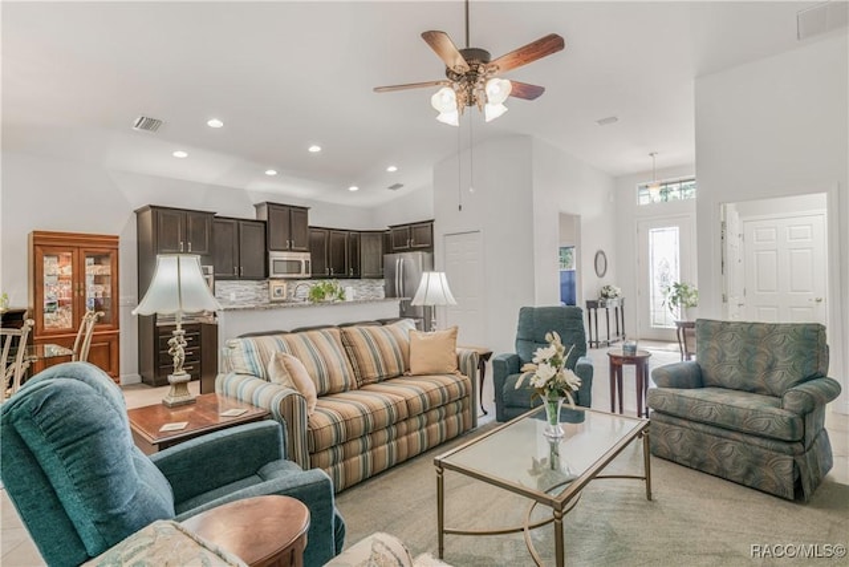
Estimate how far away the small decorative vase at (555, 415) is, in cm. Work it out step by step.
Opposite edges: (553, 397), (555, 439)
True span ≈ 22.2 cm
Span in pixels = √((555 - 553)² + (439 - 397)²) = 42 px
Focal length ≈ 420 px
Depth = focal length · true span / span in pixels = 420 · 22.2 / 42 = 222.0 cm
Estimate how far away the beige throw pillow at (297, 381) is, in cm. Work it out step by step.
Opposite edges: (270, 357), (317, 399)
True span ≈ 37.8 cm
Span in pixels = √((317 - 270)² + (399 - 357)²) = 63 px
Depth = focal length · true span / span in pixels = 420 · 37.8 / 63 = 252.0 cm
